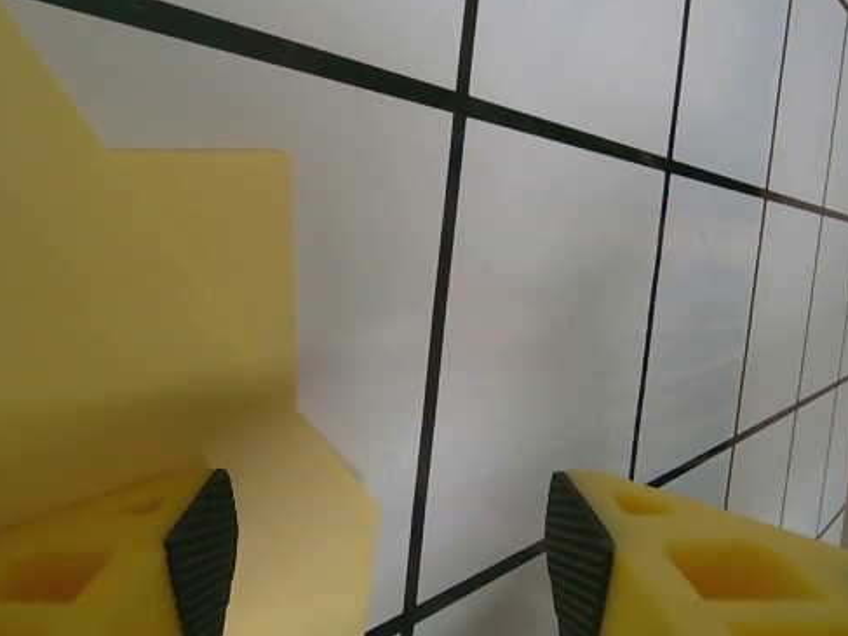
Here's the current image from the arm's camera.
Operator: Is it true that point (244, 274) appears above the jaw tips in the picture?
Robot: Yes.
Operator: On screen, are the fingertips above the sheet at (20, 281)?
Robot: No.
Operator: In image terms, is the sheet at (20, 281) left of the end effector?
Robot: Yes.
